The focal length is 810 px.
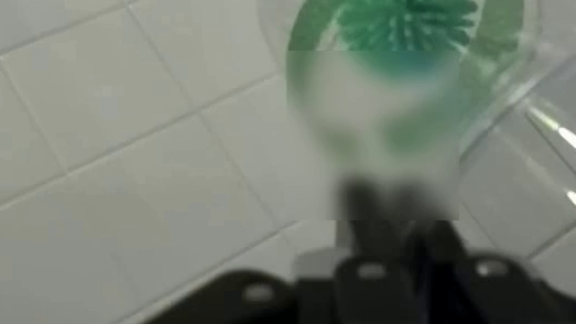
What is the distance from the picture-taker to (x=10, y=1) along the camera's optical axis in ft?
2.084

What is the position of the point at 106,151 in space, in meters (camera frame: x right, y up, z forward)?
(-0.134, 0.008, 0.589)

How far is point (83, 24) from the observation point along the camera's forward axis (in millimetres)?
639

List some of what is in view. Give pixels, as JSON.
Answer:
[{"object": "cup", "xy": [529, 85]}]

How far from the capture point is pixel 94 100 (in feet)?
1.994

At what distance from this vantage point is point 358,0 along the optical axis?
18.1 centimetres

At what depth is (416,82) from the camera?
17.3 centimetres

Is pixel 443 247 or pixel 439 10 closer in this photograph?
pixel 443 247

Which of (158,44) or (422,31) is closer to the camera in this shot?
(422,31)

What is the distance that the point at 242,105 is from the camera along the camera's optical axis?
2.079 ft

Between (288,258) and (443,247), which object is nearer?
(443,247)

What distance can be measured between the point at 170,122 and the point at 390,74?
451 millimetres

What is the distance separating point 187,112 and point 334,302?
507 millimetres

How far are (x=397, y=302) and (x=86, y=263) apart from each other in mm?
456

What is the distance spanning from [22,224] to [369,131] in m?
0.428

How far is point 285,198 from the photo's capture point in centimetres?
60.3

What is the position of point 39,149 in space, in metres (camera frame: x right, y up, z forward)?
(-0.181, 0.009, 0.579)

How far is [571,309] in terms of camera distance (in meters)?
0.125
